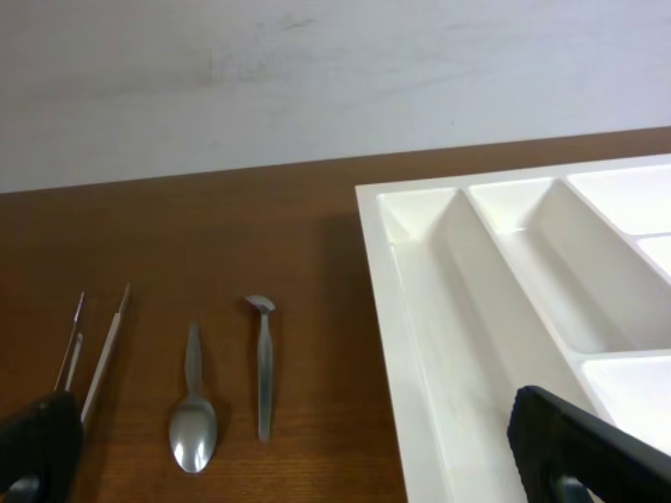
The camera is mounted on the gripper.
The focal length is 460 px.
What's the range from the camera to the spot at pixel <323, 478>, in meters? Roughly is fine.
0.25 m
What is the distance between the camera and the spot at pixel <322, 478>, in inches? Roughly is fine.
10 in
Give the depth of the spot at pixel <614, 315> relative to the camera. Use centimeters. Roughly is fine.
33 cm
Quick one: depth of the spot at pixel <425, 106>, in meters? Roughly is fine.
0.58 m
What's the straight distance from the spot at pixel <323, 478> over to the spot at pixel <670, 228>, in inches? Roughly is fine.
15 in
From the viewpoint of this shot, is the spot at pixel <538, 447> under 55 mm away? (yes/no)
no
